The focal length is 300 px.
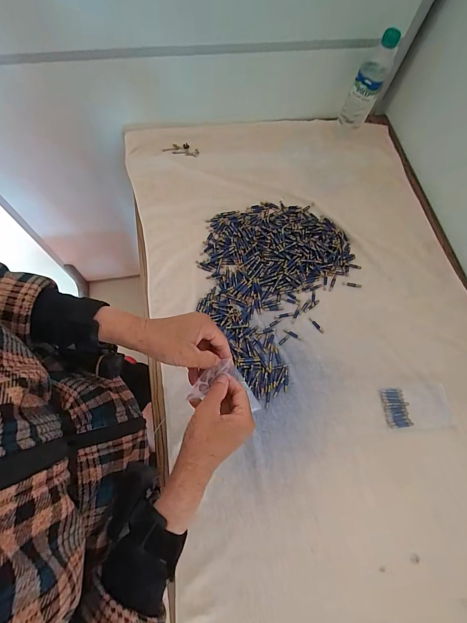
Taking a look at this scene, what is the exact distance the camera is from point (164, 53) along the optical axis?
24.15 inches

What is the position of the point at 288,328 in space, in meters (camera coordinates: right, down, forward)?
(0.109, 0.033, 0.597)

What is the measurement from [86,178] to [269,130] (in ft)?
1.888

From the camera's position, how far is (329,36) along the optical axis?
0.640 meters

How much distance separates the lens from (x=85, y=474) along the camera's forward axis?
1.003 feet

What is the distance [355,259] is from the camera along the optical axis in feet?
2.170

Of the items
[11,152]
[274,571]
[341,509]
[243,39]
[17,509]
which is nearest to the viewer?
[17,509]

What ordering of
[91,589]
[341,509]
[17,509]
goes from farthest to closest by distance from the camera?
[341,509], [91,589], [17,509]

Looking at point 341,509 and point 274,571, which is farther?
point 341,509

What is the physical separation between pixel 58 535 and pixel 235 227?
0.583 m

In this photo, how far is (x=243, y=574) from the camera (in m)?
0.452

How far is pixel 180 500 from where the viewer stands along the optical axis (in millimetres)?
292

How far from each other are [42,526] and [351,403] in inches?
19.75

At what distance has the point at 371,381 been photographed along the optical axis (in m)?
0.567

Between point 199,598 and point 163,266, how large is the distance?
0.551 metres

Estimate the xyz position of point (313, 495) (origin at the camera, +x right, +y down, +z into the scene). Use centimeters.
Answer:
(13.2, 30.5, 50.0)

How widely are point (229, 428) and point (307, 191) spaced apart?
1.912ft

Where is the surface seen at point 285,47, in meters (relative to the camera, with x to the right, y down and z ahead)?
(0.112, -0.562, 0.643)

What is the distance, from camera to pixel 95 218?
1.072 meters

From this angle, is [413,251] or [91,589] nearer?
[91,589]

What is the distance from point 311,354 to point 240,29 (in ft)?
2.054

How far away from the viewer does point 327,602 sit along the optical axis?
0.444m
